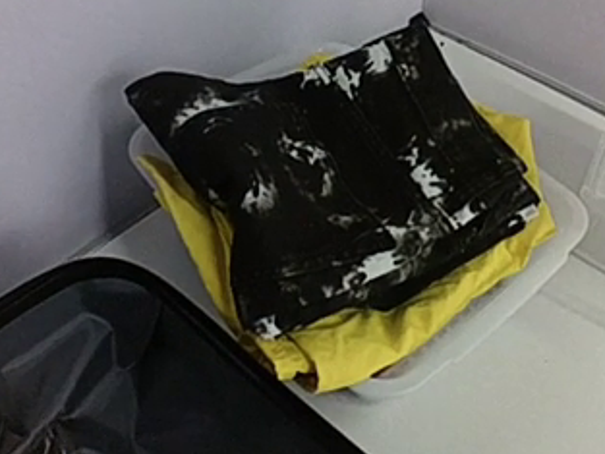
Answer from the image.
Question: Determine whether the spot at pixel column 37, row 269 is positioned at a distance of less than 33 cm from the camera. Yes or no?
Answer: no

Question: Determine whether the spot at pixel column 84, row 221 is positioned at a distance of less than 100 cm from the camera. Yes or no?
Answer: yes

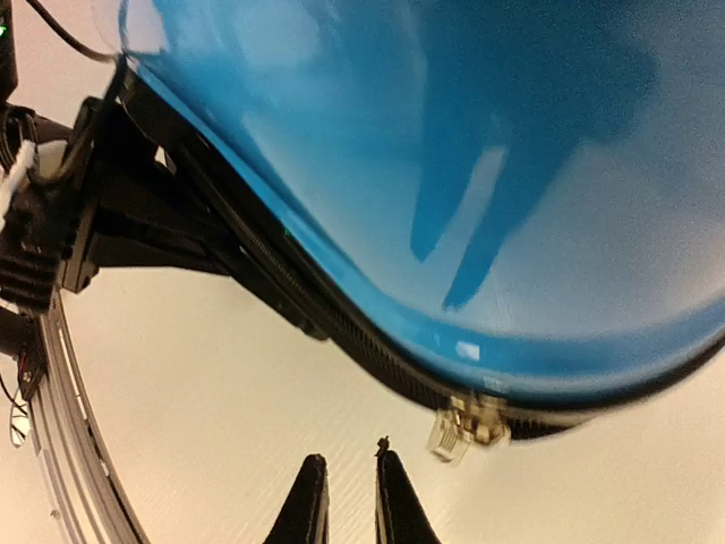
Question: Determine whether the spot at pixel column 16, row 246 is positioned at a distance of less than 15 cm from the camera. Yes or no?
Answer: yes

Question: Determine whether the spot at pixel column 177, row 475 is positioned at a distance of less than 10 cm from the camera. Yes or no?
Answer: no

